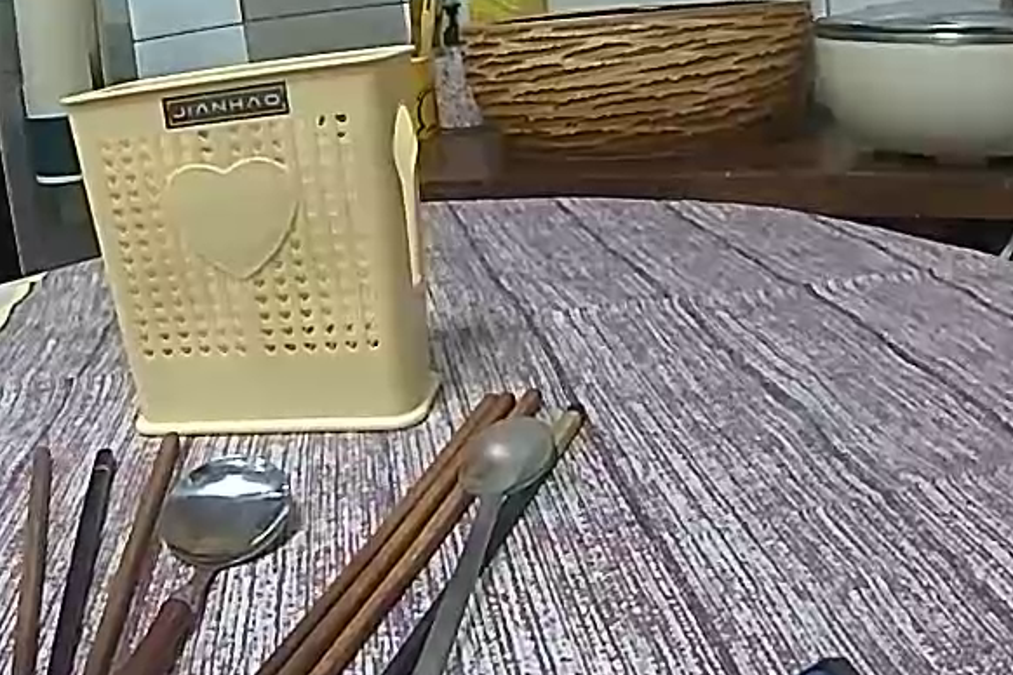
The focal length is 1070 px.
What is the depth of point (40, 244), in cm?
109.2
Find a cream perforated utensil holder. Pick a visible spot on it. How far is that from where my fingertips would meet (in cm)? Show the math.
Where the fingertips would meet: at (356, 661), depth ≈ 12.9 cm
Cream perforated utensil holder: at (253, 197), depth ≈ 42.5 cm
Forward = object depth - fingertip depth = 42.5 - 12.9 = 29.6 cm
Right of the fingertips ≈ -3.9 cm
Down from the fingertips ≈ -10.4 cm
Distance = √(forward² + right² + down²) = √(29.6² + (-3.9)² + (-10.4)²) = 31.6 cm
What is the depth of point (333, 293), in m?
0.43
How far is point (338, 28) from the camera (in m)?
1.30
